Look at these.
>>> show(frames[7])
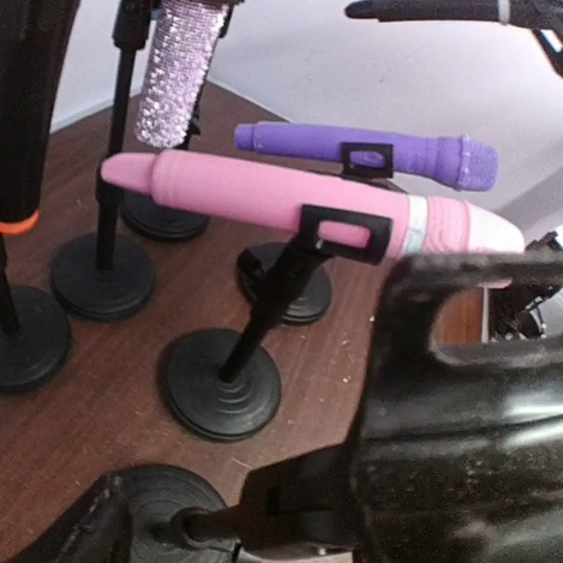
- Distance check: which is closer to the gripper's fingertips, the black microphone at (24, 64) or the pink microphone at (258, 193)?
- the pink microphone
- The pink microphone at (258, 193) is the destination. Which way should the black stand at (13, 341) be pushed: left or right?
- right
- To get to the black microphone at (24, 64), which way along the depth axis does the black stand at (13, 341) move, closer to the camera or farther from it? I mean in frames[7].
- closer
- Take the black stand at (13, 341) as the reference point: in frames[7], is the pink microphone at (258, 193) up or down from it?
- up
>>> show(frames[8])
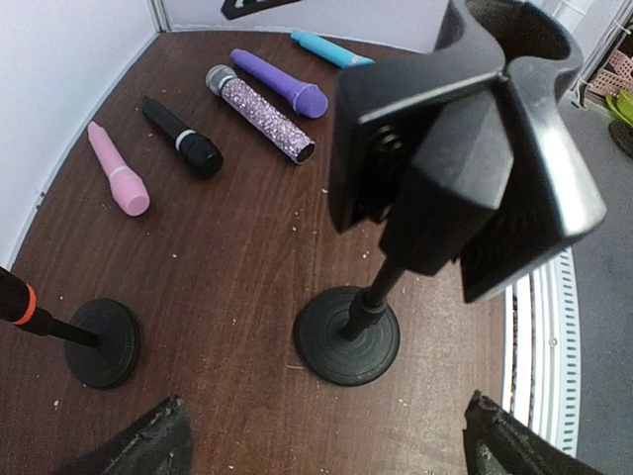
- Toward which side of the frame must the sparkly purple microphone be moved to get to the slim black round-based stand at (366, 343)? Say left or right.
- right
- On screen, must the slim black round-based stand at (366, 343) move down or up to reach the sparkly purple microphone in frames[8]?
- up
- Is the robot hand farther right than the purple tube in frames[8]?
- yes
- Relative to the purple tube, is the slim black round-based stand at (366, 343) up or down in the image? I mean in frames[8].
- down
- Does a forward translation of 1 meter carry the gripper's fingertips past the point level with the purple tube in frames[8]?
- yes
